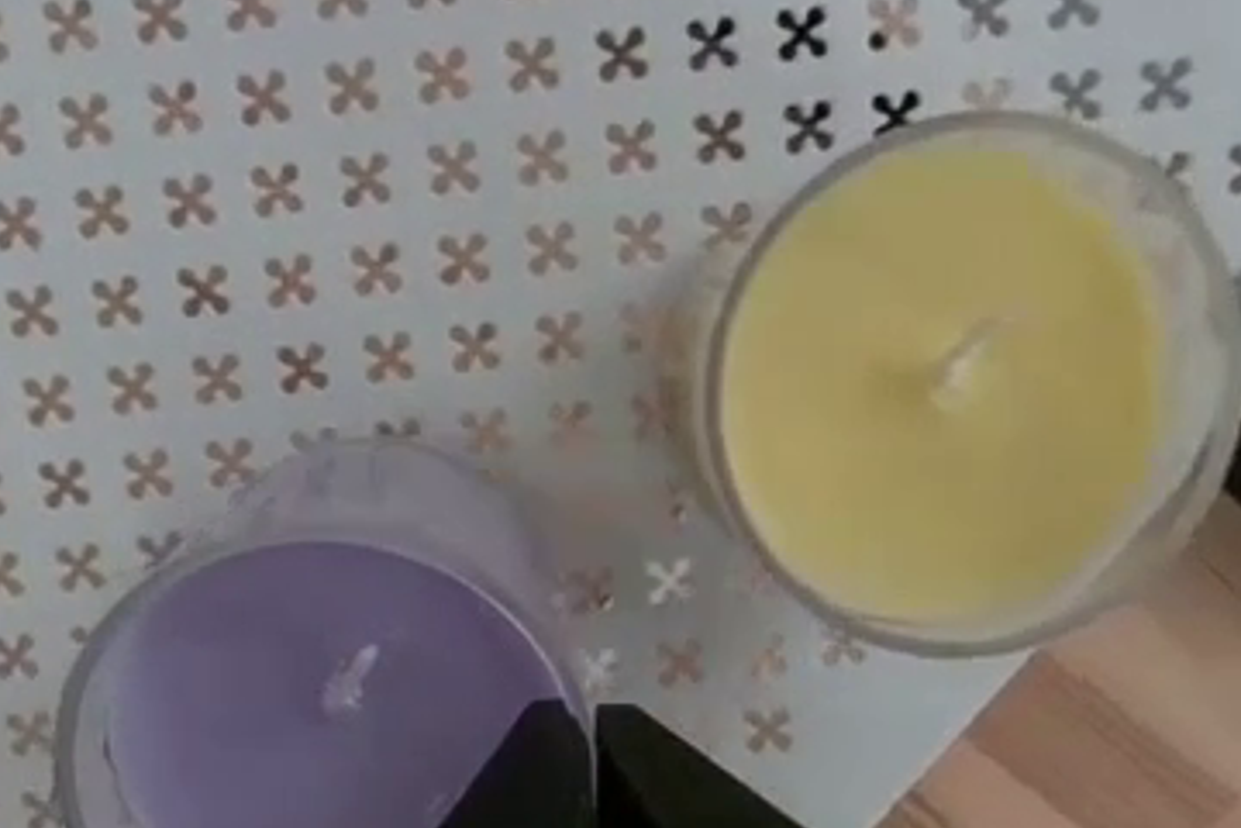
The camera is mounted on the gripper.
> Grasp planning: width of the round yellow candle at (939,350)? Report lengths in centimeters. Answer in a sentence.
The round yellow candle at (939,350) is approximately 4.3 cm in width.
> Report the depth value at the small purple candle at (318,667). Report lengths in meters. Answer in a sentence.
In this image, the depth of the small purple candle at (318,667) is roughly 0.103 m.
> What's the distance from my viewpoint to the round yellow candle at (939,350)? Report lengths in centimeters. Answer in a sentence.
The camera is separated from the round yellow candle at (939,350) by 10.4 cm.
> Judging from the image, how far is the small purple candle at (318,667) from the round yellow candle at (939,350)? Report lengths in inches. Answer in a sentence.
distance from the small purple candle at (318,667) to the round yellow candle at (939,350) is roughly 2.6 in
